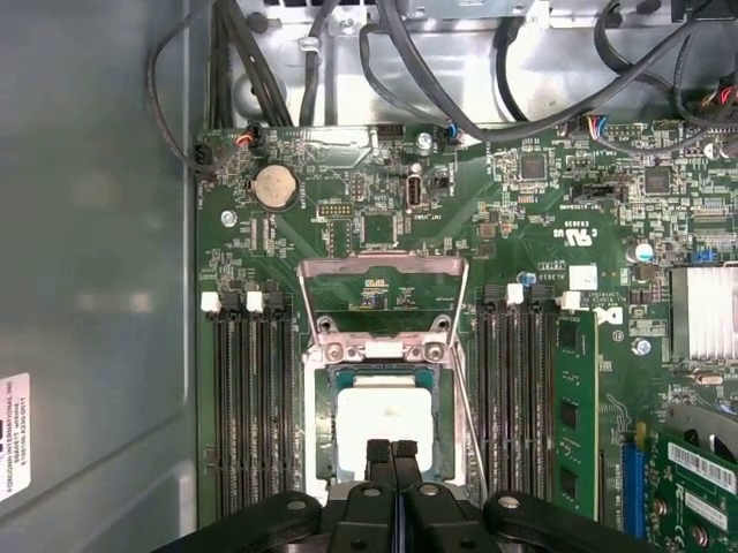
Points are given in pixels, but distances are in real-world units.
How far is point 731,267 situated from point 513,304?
0.100 metres

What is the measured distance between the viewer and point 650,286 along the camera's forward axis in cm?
21.3

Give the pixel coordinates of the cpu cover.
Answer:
(383, 265)

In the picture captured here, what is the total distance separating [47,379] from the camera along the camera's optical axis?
4.95 inches

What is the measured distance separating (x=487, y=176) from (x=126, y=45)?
6.25 inches

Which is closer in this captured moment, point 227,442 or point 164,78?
point 164,78

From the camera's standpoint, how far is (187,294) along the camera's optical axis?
214mm

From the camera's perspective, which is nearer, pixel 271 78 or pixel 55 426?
pixel 55 426

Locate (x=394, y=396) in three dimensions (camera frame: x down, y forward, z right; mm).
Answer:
(52, 208, 13)

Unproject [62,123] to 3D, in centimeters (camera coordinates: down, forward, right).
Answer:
(-4.6, 13.1, -8.8)

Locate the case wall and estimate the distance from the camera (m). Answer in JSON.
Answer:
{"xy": [93, 289], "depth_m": 0.147}

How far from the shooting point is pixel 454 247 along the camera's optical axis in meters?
0.218

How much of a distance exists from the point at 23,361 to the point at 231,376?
4.20 inches

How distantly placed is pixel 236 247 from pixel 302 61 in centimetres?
10.4

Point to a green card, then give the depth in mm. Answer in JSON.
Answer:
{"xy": [573, 416], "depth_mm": 192}

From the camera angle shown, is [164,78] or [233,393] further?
[233,393]

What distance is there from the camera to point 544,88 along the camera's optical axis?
23.0 cm

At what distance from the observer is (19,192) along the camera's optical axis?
114 millimetres

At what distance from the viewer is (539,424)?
0.693ft

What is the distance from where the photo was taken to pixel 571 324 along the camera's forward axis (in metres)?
0.195
